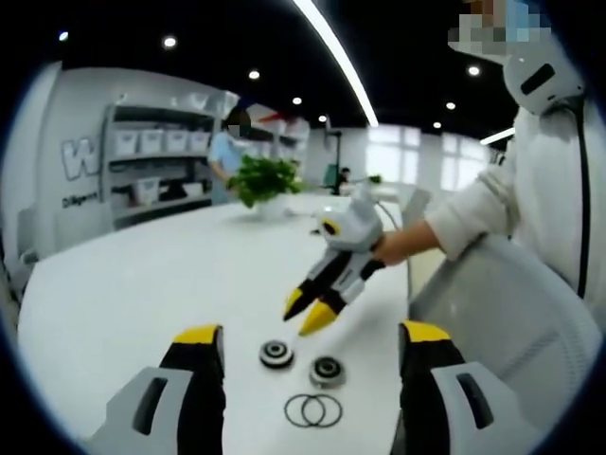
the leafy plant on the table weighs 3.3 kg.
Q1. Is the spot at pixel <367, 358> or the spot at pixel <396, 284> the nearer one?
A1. the spot at pixel <367, 358>

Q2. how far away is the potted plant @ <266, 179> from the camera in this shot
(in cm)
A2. 84.6 cm

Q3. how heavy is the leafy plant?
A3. the leafy plant weighs 3.3 kg.

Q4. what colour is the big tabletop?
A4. the tabletop is white.

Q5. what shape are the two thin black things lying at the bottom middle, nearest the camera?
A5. they're thin round rings that overlap each other.

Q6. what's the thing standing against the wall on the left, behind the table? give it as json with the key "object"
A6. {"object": "shelving unit with bins"}

